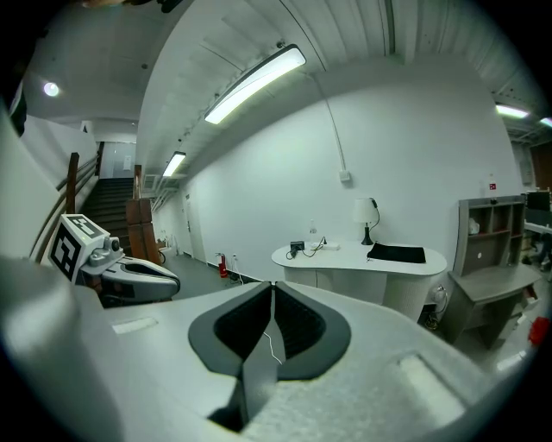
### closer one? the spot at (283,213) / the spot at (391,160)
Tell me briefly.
The spot at (391,160) is closer to the camera.

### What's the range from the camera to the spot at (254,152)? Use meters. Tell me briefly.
Estimated at 1.57 m.

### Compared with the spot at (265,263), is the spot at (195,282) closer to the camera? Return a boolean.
False

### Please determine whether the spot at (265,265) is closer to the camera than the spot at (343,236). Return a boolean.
False

